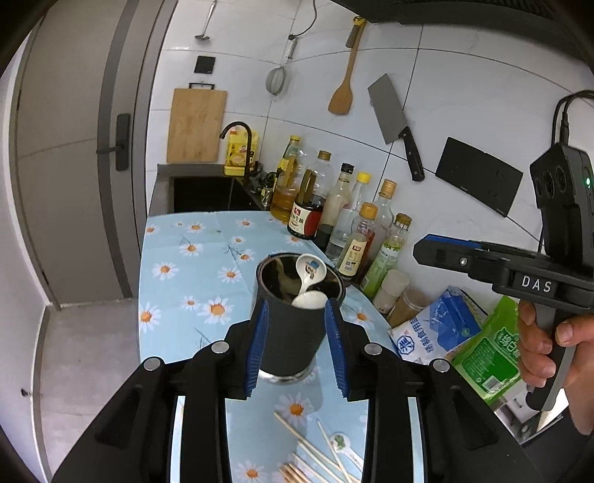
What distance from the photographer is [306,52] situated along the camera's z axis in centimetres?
69.9

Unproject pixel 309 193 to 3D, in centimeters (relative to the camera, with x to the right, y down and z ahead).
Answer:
(3.0, -15.5, 63.2)

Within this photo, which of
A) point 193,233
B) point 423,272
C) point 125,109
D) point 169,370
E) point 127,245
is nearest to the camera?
point 169,370

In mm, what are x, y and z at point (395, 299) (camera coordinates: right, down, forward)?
(204, 107, 444)

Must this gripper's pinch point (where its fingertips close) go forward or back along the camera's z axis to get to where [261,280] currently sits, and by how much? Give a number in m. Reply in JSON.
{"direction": "forward", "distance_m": 0.115}

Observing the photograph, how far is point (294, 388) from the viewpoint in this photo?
0.971 feet

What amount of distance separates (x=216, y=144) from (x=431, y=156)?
95.6cm

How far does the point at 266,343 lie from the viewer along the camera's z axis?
0.868ft

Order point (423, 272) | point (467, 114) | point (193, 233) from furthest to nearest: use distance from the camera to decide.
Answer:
point (193, 233) > point (423, 272) > point (467, 114)

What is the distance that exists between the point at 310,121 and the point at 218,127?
1.609ft

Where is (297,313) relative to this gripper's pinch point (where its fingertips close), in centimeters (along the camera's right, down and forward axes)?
(0.0, 3.0, 9.3)

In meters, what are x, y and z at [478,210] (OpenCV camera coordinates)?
(0.333, -0.071, 0.323)

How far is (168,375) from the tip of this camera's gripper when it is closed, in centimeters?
8.2

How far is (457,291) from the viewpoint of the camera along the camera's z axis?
0.364 meters

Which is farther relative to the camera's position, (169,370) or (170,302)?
(170,302)

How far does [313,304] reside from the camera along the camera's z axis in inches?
9.08

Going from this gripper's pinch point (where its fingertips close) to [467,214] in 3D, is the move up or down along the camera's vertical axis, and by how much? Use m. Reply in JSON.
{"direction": "up", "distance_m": 0.100}

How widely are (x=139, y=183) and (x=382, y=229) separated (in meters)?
1.110

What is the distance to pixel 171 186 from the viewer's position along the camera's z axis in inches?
32.24

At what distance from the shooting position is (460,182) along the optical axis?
34.2 cm

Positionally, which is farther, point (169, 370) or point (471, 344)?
point (471, 344)

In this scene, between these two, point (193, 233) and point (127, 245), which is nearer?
point (193, 233)

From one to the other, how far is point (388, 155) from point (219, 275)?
1.565ft

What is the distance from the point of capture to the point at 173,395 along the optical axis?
0.062m

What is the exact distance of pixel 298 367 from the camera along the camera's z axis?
0.299 metres

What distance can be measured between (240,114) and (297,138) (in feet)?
1.478

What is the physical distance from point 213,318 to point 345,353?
34.1cm
